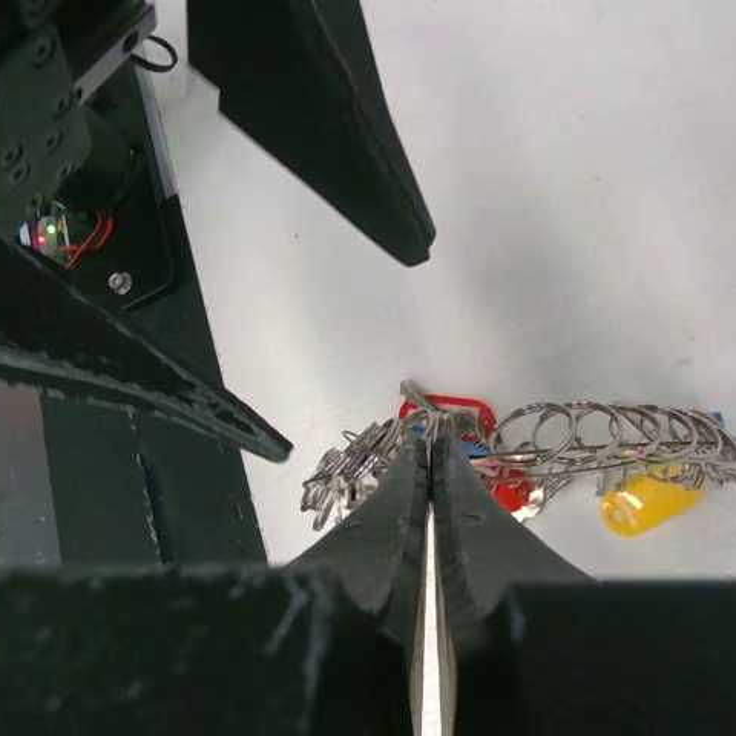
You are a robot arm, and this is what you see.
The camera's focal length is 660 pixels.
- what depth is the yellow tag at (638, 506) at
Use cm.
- about 28.9 cm
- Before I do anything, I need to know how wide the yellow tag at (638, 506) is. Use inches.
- about 0.9 in
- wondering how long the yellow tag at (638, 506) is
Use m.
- about 0.035 m
